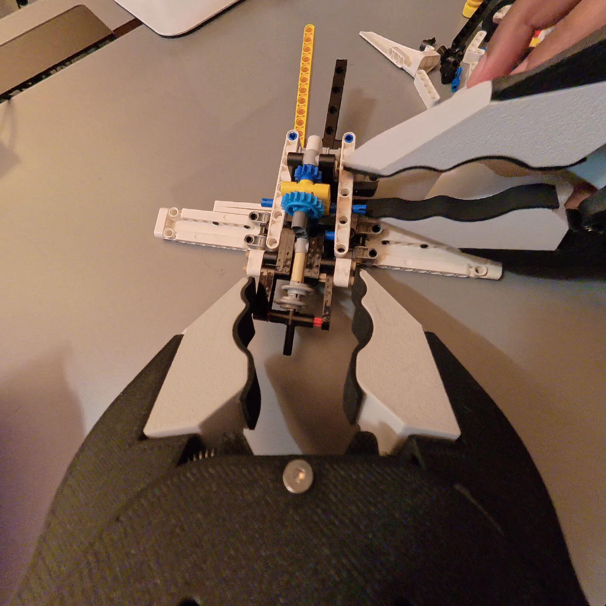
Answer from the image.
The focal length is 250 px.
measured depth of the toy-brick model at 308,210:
12.6cm
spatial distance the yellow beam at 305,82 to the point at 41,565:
23.6cm
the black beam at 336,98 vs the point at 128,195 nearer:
The black beam at 336,98
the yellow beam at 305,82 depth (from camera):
17.1cm
